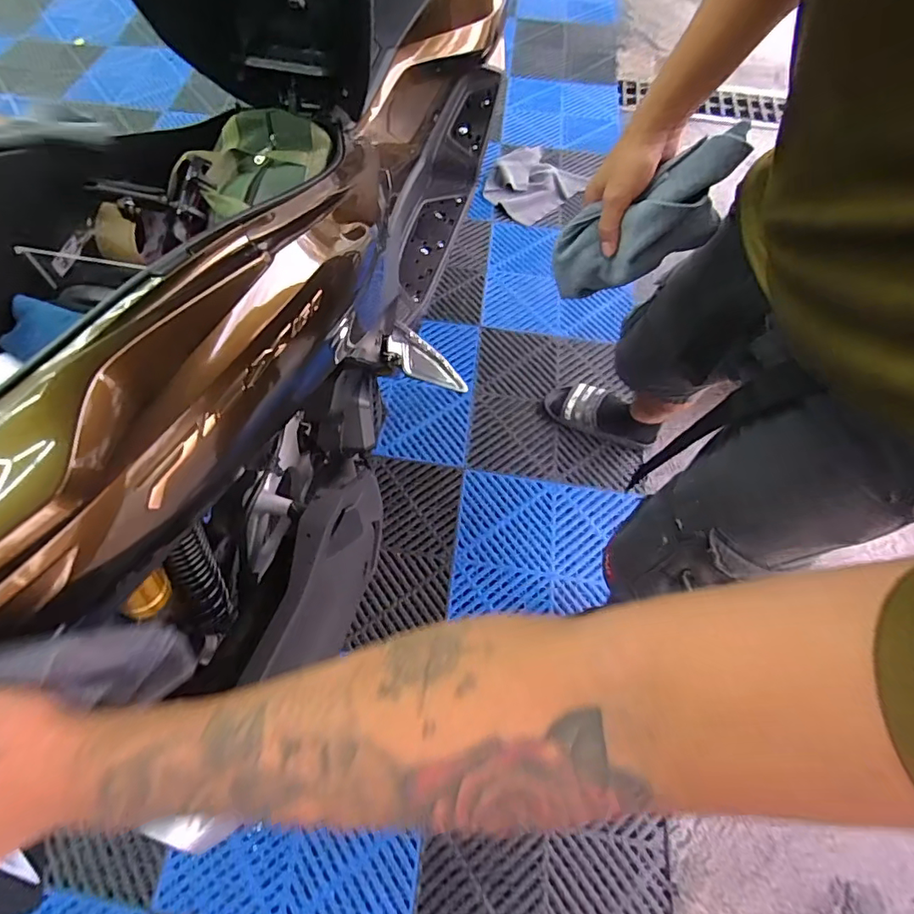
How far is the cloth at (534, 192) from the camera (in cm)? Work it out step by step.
Endpoints: (495, 160), (565, 204)
Actual size ≈ 25.9 cm
Apparent size = √((565 − 495)² + (204 − 160)²) = 83 px
Focal length ≈ 530 px
Depth = focal length × actual size ÷ apparent size = 530 × 25.9 ÷ 83 = 165.4 cm
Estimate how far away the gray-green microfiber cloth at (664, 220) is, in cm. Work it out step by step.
Endpoints: (552, 266), (752, 151)
Actual size ≈ 23.3 cm
Apparent size = √((752 − 552)² + (266 − 151)²) = 231 px
Depth = focal length × actual size ÷ apparent size = 530 × 23.3 ÷ 231 = 53.5 cm
